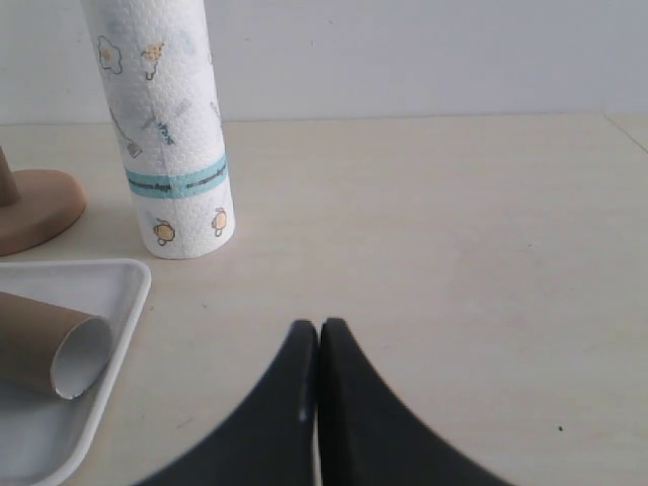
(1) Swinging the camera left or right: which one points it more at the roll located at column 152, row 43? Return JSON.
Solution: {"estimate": "left"}
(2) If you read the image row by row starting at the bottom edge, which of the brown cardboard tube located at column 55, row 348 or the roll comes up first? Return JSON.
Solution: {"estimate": "the brown cardboard tube"}
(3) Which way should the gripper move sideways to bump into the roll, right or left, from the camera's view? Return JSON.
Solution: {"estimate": "left"}
